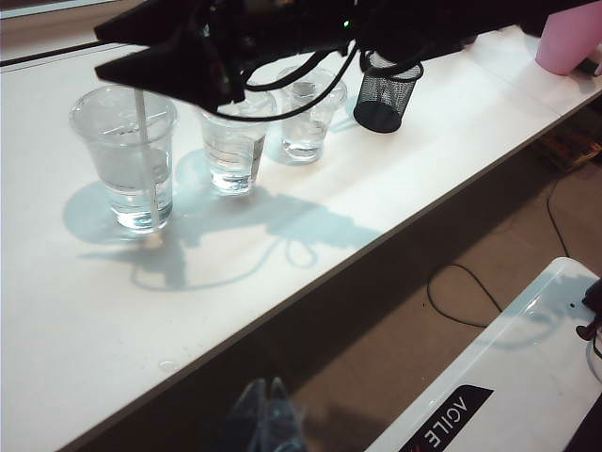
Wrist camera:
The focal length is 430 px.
How far from the camera would you say the point at (336, 370) is? (in millimeters) Format: JSON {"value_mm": 1155}
How far from the camera would you say the point at (223, 396) is? (in millimeters) Format: JSON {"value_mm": 1066}
How far from the camera would you say the point at (247, 343) is? (in millimeters) Format: JSON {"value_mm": 1162}
How far from the camera would you say the point at (345, 275) is? (in millimeters) Format: JSON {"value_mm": 1355}
How far from the camera would you say the point at (54, 276) is? (in millimeters) Format: JSON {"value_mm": 455}
How far from the camera would you say the point at (358, 164) is? (in millimeters) Format: JSON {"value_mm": 652}
Depth to the point at (587, 352), please. (in millimeters) Format: JSON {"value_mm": 513}
How far from the point at (345, 275) is the point at (336, 370)? (in millimeters) Format: JSON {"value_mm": 311}
